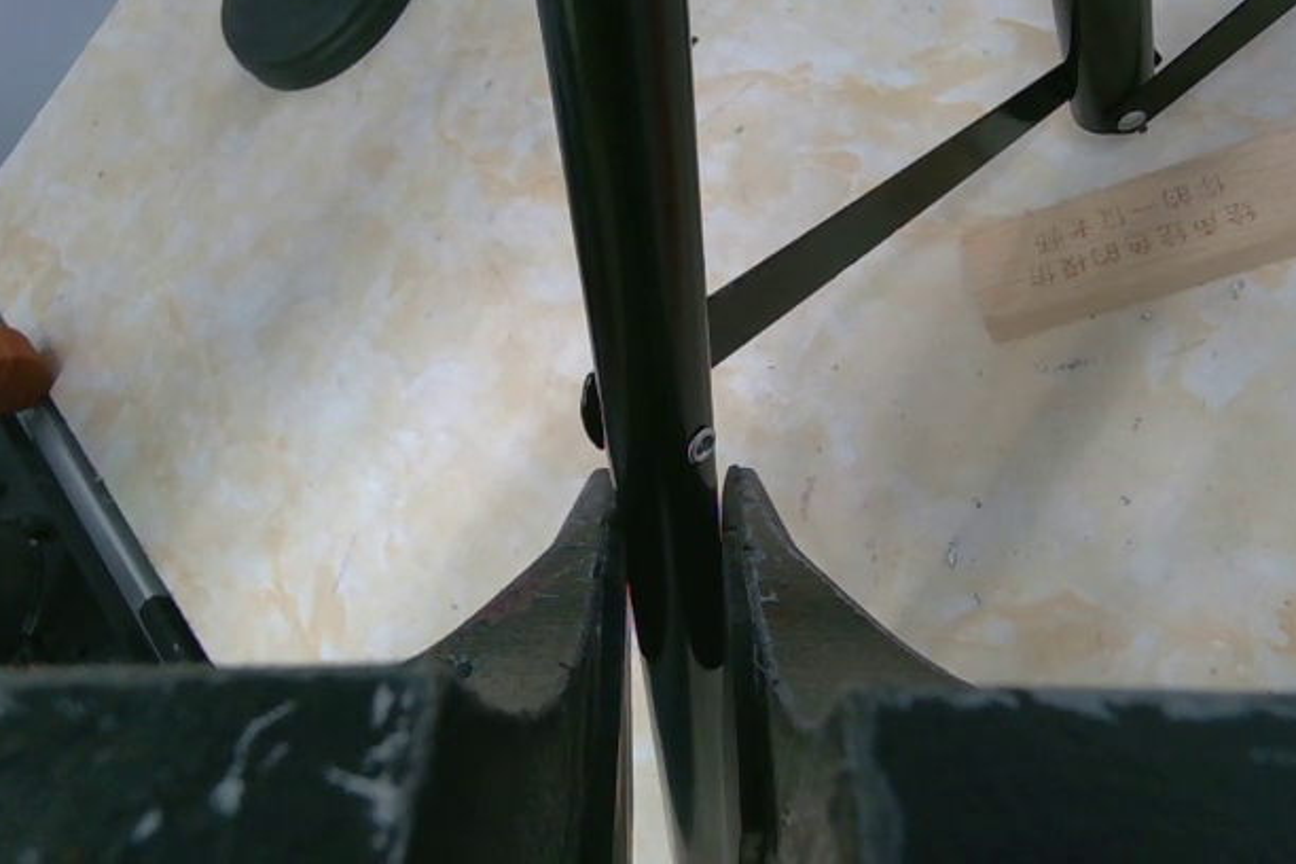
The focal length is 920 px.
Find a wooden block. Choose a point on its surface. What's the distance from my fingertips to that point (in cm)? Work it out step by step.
Where the fingertips would meet: at (687, 488), depth ~ 14.9 cm
Wooden block: at (1231, 208), depth ~ 19.7 cm
Ahead = object depth - fingertip depth = 19.7 - 14.9 = 4.8 cm
Right of the fingertips ~ 11.6 cm
Down from the fingertips ~ -5.4 cm
Straight-line distance = sqrt(ahead**2 + right**2 + down**2) = sqrt(4.8**2 + 11.6**2 + (-5.4)**2) = 13.7 cm
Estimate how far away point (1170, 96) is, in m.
0.22
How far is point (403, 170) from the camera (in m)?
0.34
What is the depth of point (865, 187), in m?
0.25
